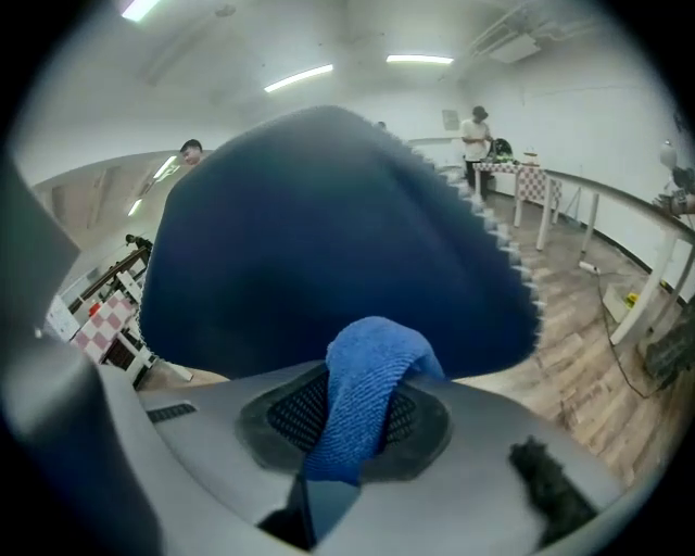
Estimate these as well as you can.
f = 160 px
Input: Could you estimate how far the point at 483,161 is from the camera? No need to be exact. Reply in plain English.
Output: 1.8 m, roughly.
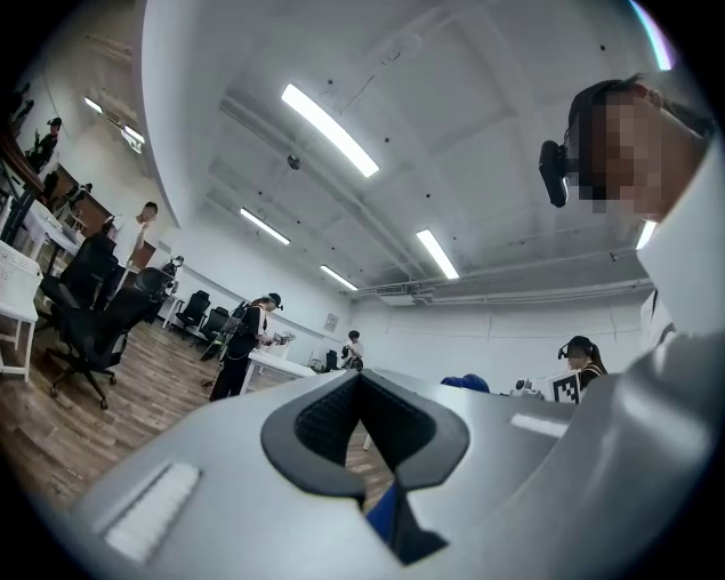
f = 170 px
Input: Could you estimate how far the point at 225,161 is from the camera? No need to be exact. Reply in plain English.
Output: 2.4 m, roughly.
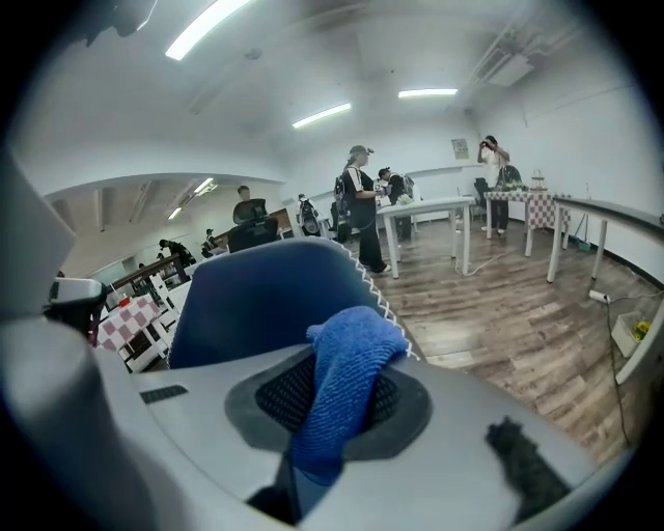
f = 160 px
Input: Could you estimate how far the point at 256,147 is from the camera? No need to be exact. Reply in plain English.
Output: 3.1 m, roughly.
